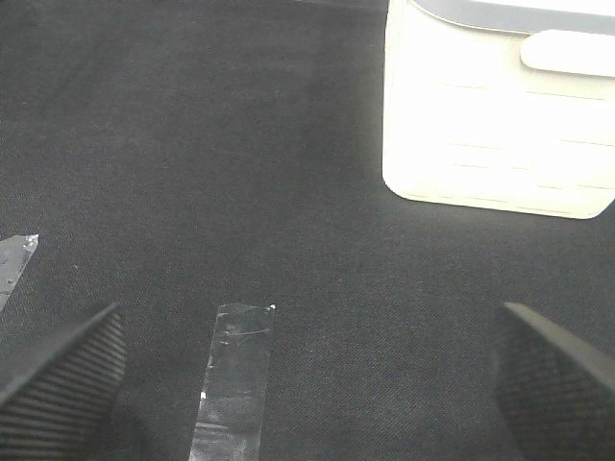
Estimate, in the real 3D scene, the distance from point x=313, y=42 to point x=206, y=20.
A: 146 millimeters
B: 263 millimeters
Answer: A: 146 millimeters
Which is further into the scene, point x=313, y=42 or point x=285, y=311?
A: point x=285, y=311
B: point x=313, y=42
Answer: B: point x=313, y=42
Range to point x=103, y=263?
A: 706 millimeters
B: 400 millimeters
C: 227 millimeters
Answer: B: 400 millimeters
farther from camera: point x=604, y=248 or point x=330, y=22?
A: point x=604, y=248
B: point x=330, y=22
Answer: B: point x=330, y=22
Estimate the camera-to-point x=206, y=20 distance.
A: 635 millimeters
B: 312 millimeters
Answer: A: 635 millimeters
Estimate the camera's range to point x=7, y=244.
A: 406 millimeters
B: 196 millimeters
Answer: A: 406 millimeters
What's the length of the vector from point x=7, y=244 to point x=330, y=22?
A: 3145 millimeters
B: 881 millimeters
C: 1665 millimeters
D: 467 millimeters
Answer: D: 467 millimeters
